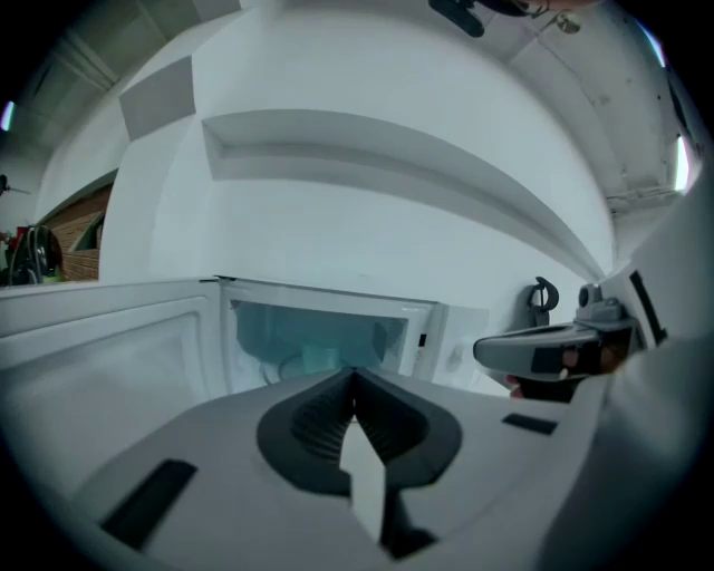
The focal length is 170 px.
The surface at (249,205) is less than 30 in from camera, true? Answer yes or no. Yes.
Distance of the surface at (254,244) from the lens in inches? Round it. 18 in.
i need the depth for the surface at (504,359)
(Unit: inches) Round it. 4 in.
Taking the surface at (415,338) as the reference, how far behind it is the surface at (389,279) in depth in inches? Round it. 11 in.
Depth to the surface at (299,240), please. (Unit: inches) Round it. 19 in.
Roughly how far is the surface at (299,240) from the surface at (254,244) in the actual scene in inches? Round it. 6 in.
